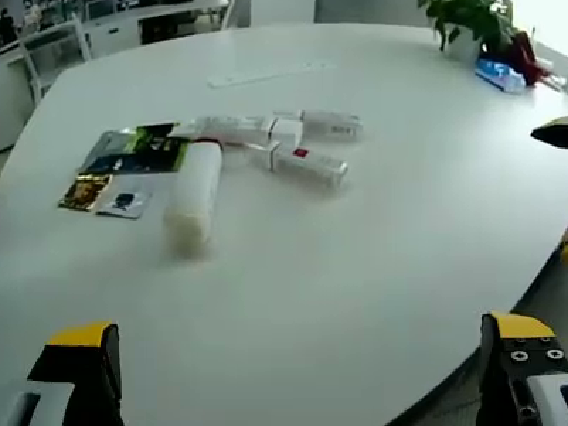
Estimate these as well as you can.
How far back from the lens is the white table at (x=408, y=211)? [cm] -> 30.1 cm.
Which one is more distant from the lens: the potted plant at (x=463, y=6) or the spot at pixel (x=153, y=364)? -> The potted plant at (x=463, y=6).
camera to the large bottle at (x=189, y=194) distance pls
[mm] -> 261 mm.
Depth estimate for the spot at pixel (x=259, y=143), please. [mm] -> 361 mm.
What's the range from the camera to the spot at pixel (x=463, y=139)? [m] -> 0.414 m.
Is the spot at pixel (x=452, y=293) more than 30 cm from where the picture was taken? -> Nope.
